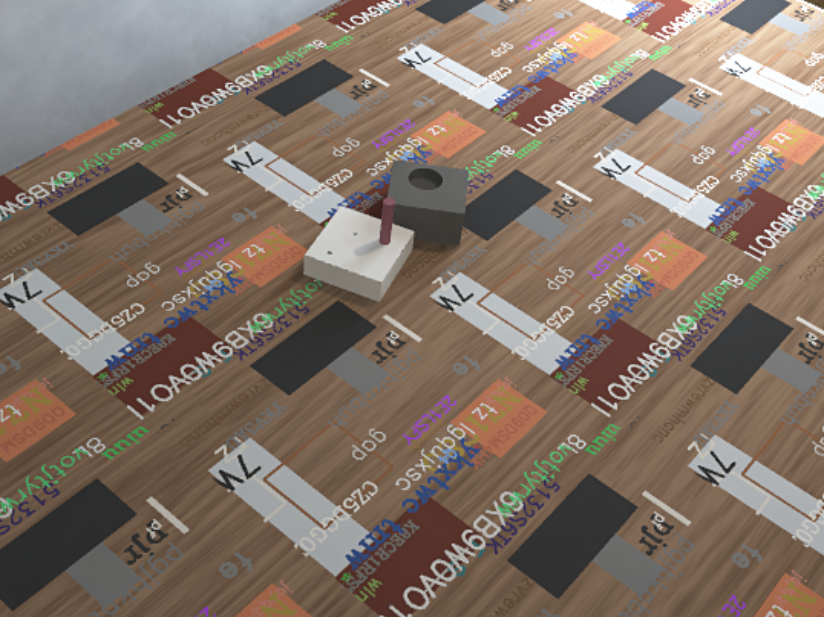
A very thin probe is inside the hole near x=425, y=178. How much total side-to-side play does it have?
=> 3 cm
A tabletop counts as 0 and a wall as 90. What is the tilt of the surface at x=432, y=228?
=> 90 degrees
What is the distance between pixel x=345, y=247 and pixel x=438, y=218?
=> 10 cm
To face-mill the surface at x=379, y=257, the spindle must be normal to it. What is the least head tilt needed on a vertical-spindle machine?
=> 0 degrees
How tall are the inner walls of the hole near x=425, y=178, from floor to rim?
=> 1 cm
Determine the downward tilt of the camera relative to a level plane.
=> 45 degrees
